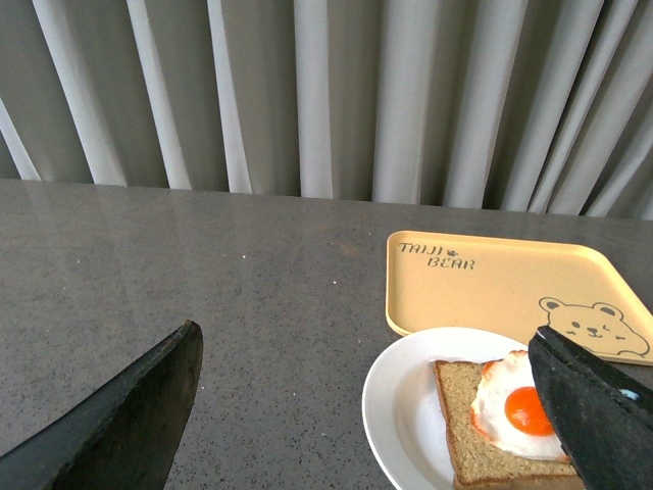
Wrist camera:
* **distance camera to the plate at pixel column 403, row 409:** 35.3 cm.
* **estimated depth of point column 50, row 101:** 71.7 cm.
* **point column 49, row 72 observed depth:** 69.0 cm.
* **point column 324, row 178 depth from viewpoint:** 70.8 cm.
* **measured depth of point column 550, row 391:** 9.1 cm.
* **camera-to-point column 136, row 320 distance:** 46.0 cm.
* **distance from the plate at pixel column 403, row 409 to point column 514, row 288:** 25.4 cm.
